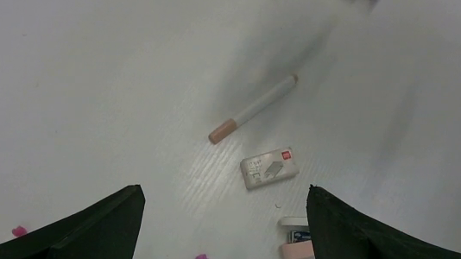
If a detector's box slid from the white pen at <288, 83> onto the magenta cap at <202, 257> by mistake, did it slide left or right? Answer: Left.
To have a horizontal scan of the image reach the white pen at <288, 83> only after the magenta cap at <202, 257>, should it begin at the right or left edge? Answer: Left.
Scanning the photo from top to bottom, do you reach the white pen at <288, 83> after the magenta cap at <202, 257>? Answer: No.
